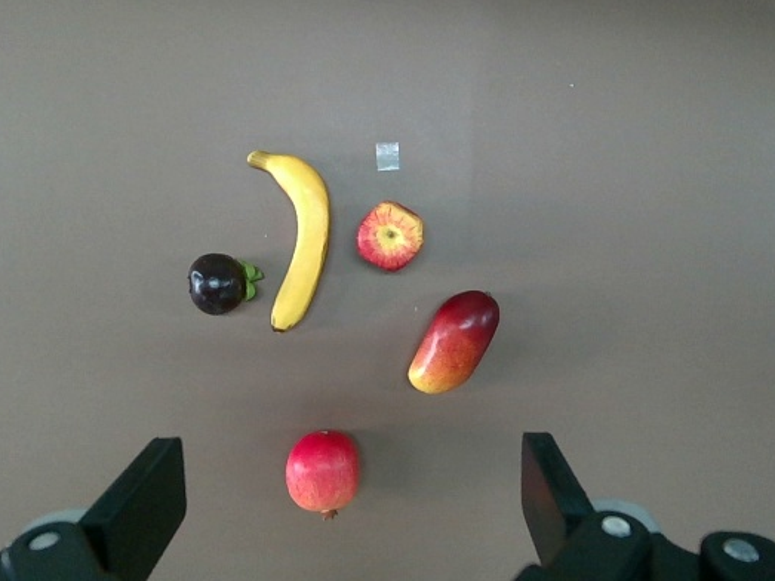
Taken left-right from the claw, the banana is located 8 centimetres left.
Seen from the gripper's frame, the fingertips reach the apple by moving 1 centimetre right, 2 centimetres up and 40 centimetres forward.
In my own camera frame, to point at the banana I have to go up.
